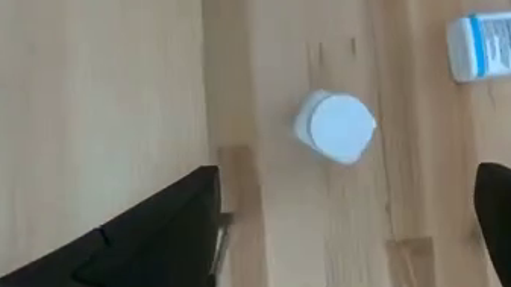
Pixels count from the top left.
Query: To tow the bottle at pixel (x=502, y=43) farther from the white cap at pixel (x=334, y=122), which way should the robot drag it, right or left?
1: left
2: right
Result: 2: right
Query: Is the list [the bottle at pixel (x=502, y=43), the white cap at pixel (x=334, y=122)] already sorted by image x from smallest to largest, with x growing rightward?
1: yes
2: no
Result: 2: no
